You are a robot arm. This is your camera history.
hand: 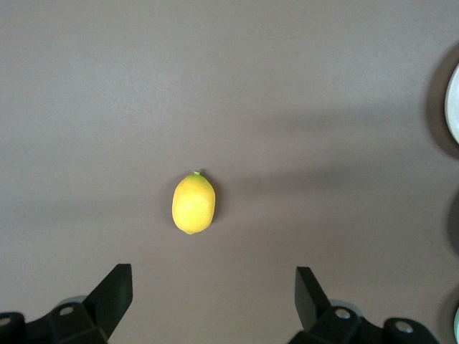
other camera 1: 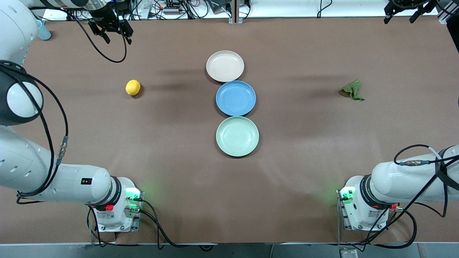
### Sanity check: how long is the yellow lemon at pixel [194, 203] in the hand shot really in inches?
Around 3.6 inches

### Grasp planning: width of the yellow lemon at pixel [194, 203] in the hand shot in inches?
Around 2.4 inches

